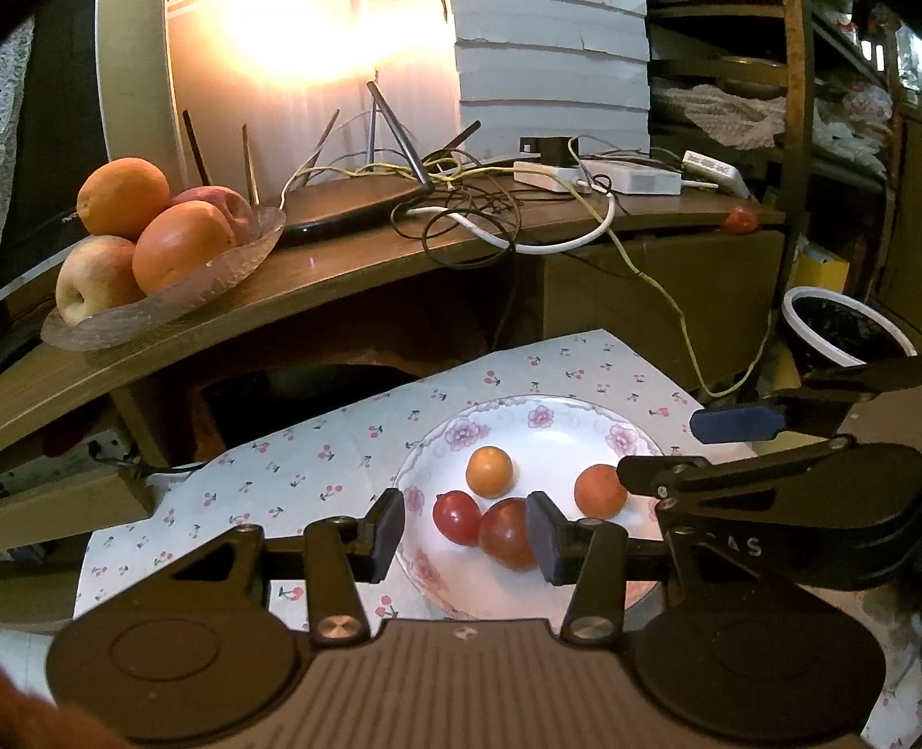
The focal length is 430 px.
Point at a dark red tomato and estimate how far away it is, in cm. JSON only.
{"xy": [456, 513], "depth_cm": 24.7}
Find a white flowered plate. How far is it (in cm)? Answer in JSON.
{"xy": [552, 438], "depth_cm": 30.9}
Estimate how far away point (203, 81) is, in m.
0.413
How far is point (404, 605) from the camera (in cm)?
23.4
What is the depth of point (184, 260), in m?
0.234
